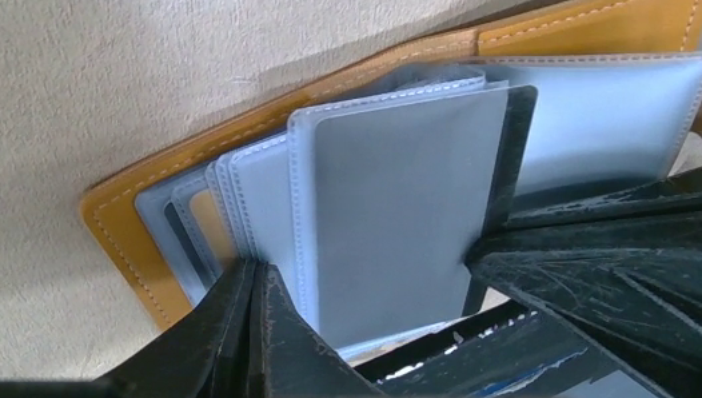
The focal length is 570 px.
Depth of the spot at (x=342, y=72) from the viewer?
About 13.4cm.
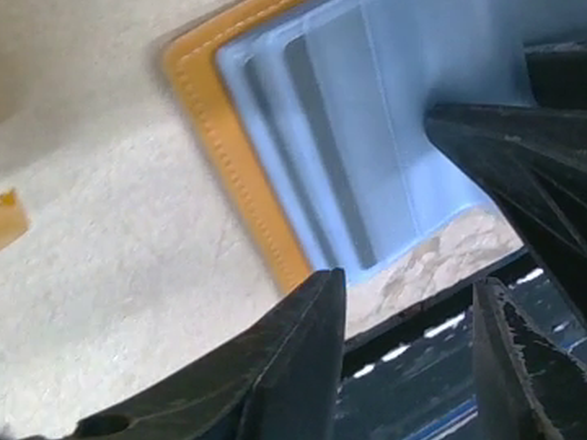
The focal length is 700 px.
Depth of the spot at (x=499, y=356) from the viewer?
About 9.5cm.
